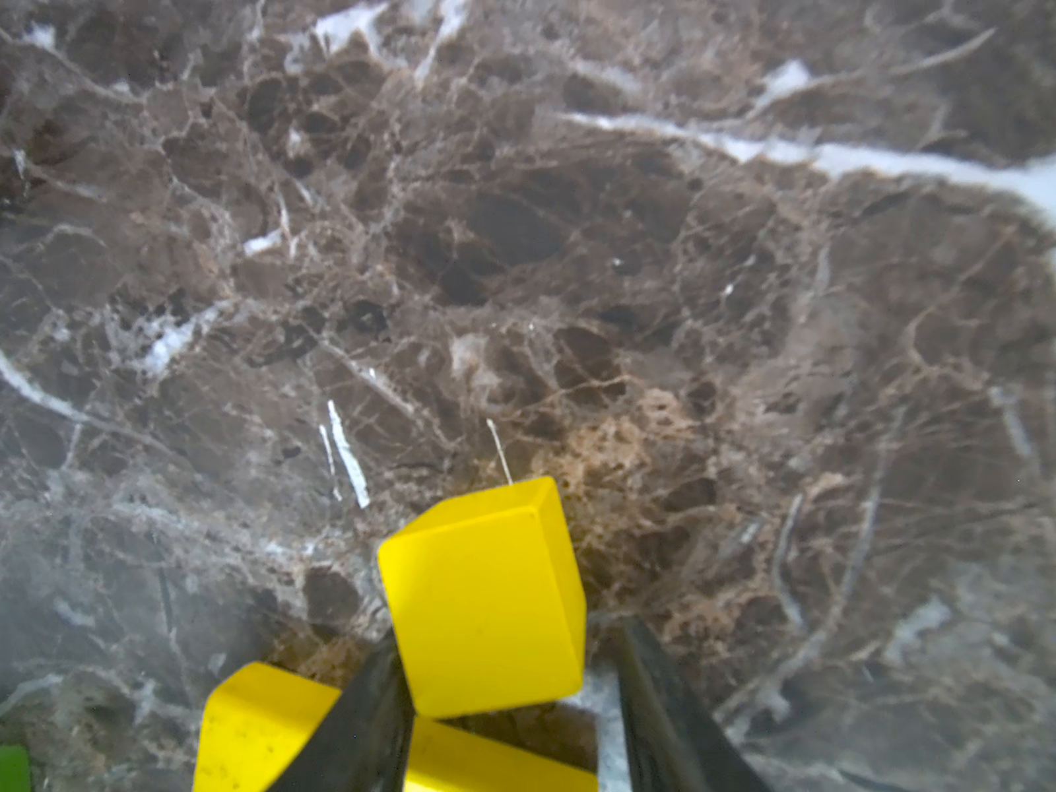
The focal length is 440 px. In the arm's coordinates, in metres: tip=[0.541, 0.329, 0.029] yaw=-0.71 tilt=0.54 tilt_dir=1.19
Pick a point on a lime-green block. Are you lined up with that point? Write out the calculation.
Lime-green block: pixel (0, 760)
Going straight down, the gripper lands at: (517, 645)
Error right in the picture ≈ -0.148 m
Error up in the picture ≈ -0.046 m
Picture right, in the arm's axes = (cos(yaw), sin(yaw)) = (cos(-0.71), sin(-0.71)) = (0.758, -0.652)
Picture up, in the arm's axes = (-sin(yaw), cos(yaw)) = (0.652, 0.758)
Move = error right · picture right + error up · picture up = -0.148 · (0.758, -0.652) + (-0.046) · (0.652, 0.758) = (-0.142, 0.062) m
Goal = tip + move = (0.541, 0.329) + (-0.142, 0.062) = (0.399, 0.391) m
Length of the move = √((-0.142)² + 0.062²) = 0.155 m
Lined up (within 0.02 m)? 0.155 ≥ 0.02, so no
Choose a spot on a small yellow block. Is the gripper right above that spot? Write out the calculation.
Small yellow block: pixel (480, 573)
Going straight down, the gripper lands at: (517, 645)
Error right in the picture ≈ -0.003 m
Error up in the picture ≈ 0.021 m
Picture right, in the arm's axes = (cos(yaw), sin(yaw)) = (cos(-0.71), sin(-0.71)) = (0.758, -0.652)
Picture up, in the arm's axes = (-sin(yaw), cos(yaw)) = (0.652, 0.758)
Move = error right · picture right + error up · picture up = -0.003 · (0.758, -0.652) + 0.021 · (0.652, 0.758) = (0.011, 0.018) m
Goal = tip + move = (0.541, 0.329) + (0.011, 0.018) = (0.552, 0.347) m
Length of the move = √(0.011² + 0.018²) = 0.021 m
Lined up (within 0.02 m)? 0.021 ≥ 0.02, so no
